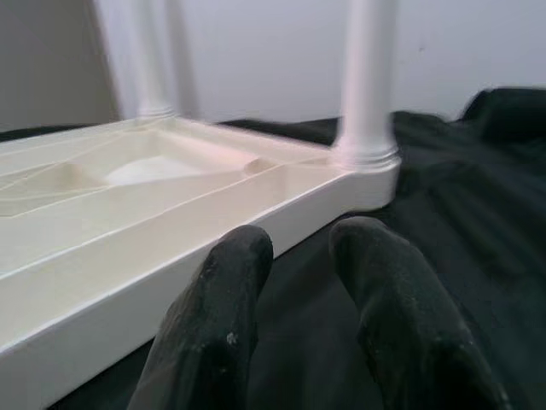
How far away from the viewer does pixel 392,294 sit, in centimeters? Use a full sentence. Pixel 392,294 lies at roughly 6.6 centimeters from the camera.
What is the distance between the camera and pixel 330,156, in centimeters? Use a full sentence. Looking through the camera, pixel 330,156 is about 25.7 centimeters away.
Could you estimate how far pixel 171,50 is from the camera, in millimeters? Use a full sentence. The distance between the lens and pixel 171,50 is 555 millimeters.
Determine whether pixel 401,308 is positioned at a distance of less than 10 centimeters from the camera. Yes
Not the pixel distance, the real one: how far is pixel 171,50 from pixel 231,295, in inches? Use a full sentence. The distance of pixel 171,50 from pixel 231,295 is about 22.7 inches.
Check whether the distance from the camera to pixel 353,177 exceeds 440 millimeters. No
